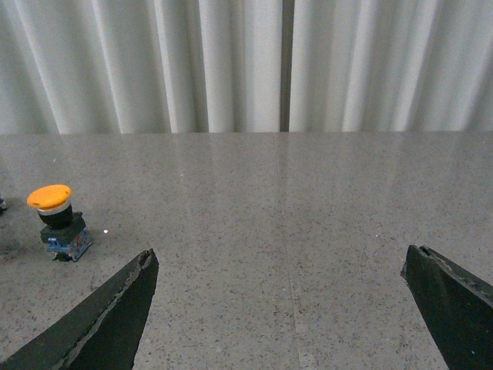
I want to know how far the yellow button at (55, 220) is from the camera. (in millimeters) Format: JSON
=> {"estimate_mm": 304}
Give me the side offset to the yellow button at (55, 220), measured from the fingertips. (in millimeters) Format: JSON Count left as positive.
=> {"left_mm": 199}
